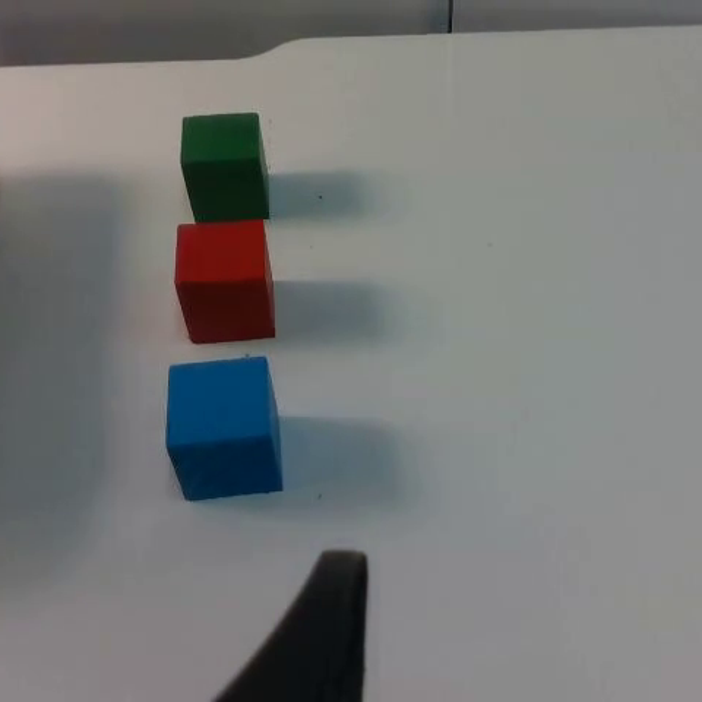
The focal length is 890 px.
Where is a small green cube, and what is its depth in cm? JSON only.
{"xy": [223, 161], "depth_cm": 55.0}
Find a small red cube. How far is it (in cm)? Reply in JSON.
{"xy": [223, 262], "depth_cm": 49.2}
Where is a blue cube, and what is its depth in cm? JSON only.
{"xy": [223, 427], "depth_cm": 41.3}
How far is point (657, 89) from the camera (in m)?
0.686
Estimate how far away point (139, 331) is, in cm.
52.4
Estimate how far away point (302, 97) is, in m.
0.683
